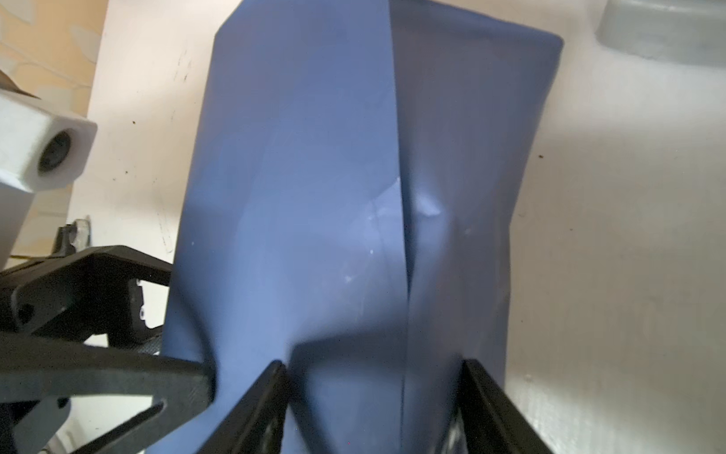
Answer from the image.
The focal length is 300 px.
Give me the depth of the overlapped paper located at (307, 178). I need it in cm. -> Approx. 9.0 cm.
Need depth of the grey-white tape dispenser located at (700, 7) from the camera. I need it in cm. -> Approx. 8.4 cm.
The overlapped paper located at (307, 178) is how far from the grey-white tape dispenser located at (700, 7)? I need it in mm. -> Approx. 128 mm.
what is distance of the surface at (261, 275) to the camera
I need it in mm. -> Approx. 103 mm.
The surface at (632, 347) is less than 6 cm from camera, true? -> Nope.
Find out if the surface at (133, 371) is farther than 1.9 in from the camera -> Yep.
